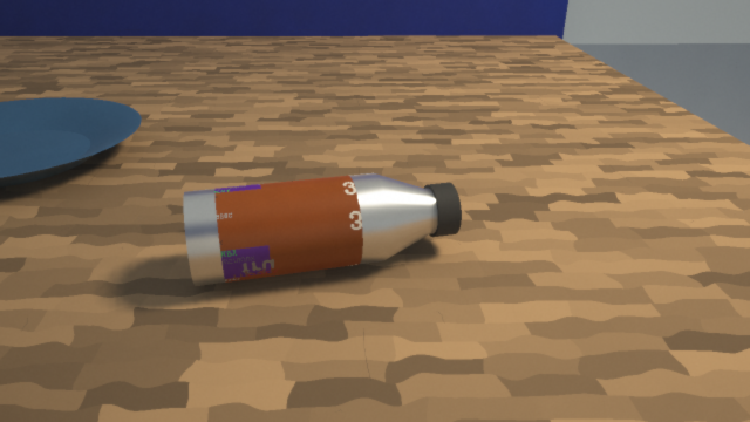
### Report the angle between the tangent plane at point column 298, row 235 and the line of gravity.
18 degrees

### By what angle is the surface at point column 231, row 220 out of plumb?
44 degrees

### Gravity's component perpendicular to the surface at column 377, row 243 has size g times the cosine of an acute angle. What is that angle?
84 degrees

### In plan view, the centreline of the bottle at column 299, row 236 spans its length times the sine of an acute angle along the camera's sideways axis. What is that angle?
75 degrees

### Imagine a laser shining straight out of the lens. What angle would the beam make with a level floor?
27 degrees

